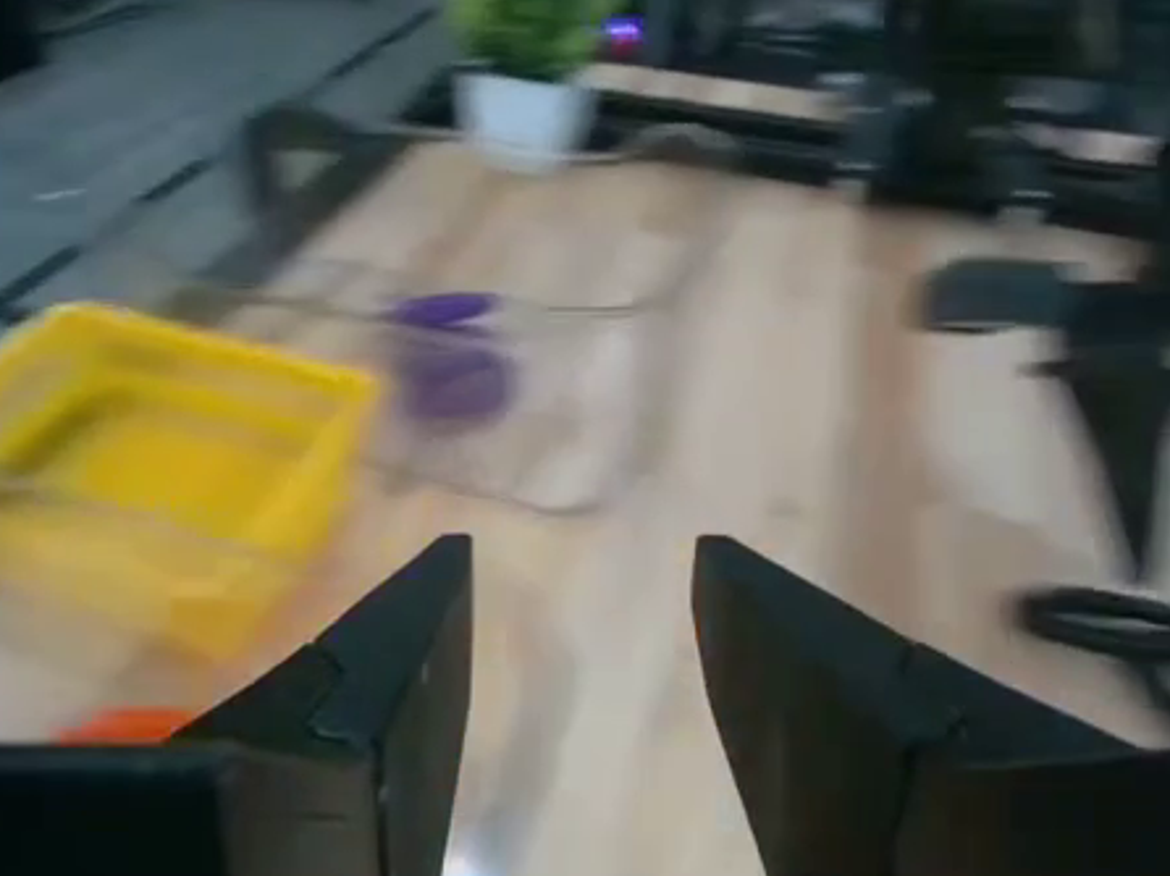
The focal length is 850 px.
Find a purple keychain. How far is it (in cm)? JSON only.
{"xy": [449, 365], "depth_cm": 41.9}
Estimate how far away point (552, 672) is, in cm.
30.4
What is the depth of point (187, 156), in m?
2.687
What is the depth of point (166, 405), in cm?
38.8
